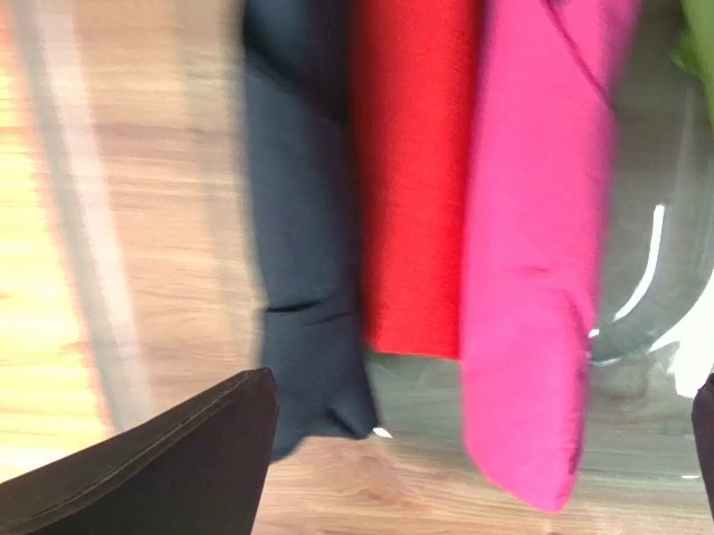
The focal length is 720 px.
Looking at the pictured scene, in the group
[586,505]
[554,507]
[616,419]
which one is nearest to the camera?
[554,507]

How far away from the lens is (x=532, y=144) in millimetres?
189

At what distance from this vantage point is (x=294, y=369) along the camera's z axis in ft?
0.768

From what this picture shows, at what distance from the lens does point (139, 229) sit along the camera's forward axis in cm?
30.0

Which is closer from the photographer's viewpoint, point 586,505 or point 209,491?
point 209,491

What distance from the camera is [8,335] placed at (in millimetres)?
353

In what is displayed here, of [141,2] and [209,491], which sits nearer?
[209,491]

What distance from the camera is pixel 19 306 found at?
0.343 metres

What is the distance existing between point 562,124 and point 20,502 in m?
0.146

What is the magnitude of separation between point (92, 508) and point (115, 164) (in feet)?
0.725

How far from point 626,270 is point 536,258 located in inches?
1.93

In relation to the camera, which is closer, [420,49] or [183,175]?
[420,49]

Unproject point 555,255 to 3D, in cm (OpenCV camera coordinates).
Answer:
(5.6, -0.3, 19.6)

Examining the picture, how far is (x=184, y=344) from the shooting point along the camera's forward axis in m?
0.317

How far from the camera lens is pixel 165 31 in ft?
0.858

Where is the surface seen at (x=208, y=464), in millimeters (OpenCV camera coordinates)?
(-24, 32, 122)

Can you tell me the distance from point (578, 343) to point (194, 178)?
15.5 cm

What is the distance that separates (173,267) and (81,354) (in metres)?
0.074

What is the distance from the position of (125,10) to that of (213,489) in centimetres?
19.5

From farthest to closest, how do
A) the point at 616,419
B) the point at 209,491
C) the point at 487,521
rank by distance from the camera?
1. the point at 487,521
2. the point at 616,419
3. the point at 209,491

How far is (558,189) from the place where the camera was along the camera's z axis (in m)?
0.190

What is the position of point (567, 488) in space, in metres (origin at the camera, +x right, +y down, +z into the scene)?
(0.068, 0.072, 0.222)

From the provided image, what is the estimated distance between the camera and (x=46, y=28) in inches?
10.98
